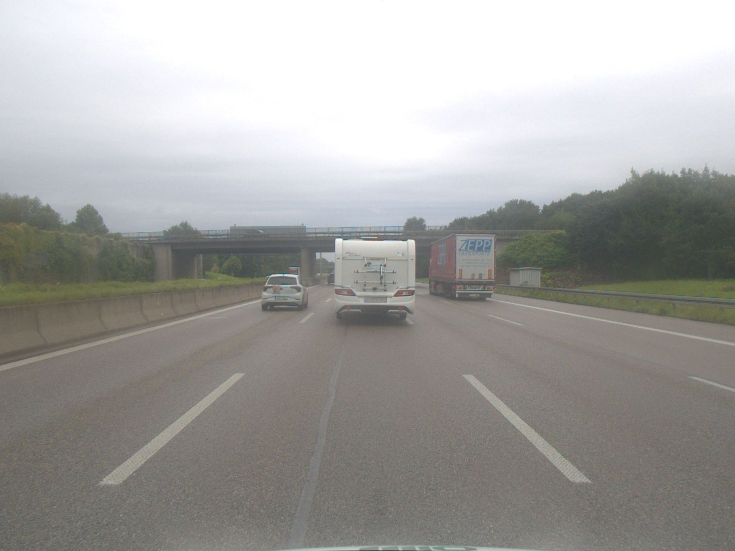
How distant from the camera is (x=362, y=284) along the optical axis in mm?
21134

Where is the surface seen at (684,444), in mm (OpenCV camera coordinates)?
(2915, 1481, 6783)

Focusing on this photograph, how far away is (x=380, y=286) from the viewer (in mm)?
21156

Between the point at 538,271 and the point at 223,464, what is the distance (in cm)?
7398

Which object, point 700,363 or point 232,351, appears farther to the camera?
point 232,351

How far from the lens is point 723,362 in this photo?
1335 centimetres

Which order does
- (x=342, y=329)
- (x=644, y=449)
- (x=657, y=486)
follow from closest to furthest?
1. (x=657, y=486)
2. (x=644, y=449)
3. (x=342, y=329)

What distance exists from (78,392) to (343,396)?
335 centimetres

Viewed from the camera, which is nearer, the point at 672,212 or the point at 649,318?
the point at 649,318

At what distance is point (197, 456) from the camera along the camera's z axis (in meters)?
6.21

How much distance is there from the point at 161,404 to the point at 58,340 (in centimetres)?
750

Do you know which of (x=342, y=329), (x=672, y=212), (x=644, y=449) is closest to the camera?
(x=644, y=449)

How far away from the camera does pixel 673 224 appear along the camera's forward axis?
7448 cm

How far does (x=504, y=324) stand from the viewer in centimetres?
2386

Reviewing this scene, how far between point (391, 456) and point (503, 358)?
25.9ft

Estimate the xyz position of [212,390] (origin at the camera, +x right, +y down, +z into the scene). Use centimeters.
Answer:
(-202, 142, 969)

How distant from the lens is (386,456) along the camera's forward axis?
6277 mm

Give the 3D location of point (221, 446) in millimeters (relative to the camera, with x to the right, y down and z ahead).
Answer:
(-1284, 1443, 6568)

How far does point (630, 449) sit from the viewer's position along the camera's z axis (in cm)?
664

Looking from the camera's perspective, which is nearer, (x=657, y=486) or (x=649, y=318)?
(x=657, y=486)

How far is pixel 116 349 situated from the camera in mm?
14696

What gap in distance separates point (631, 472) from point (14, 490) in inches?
181

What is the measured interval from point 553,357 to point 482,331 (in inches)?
256
